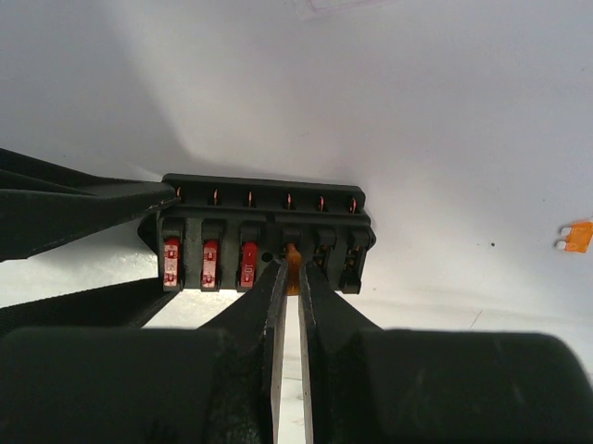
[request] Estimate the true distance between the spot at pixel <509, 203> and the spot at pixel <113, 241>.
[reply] Best guess: 20.7 centimeters.
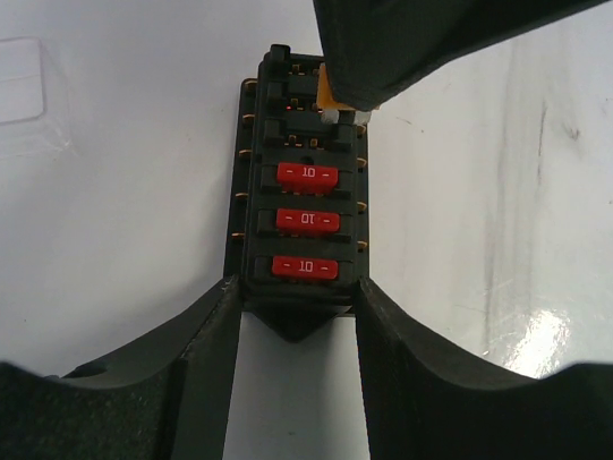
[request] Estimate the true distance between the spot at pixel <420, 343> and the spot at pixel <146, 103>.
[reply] Best guess: 14.9 centimeters.
